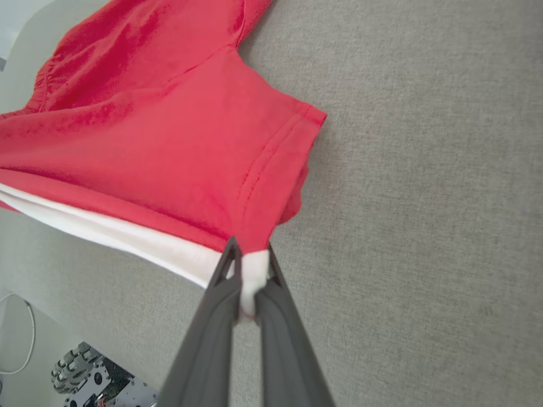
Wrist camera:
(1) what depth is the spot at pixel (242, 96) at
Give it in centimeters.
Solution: Close to 21.3 centimeters.
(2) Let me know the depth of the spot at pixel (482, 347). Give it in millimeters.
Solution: Close to 149 millimeters.
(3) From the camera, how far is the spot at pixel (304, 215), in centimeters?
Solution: I'd say 20.5 centimeters.
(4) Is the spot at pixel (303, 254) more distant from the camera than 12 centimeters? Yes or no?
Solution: yes
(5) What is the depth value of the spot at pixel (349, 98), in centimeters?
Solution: Depth: 20.6 centimeters.
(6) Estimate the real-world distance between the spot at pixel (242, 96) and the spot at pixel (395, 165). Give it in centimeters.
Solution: Looks like 11.7 centimeters.
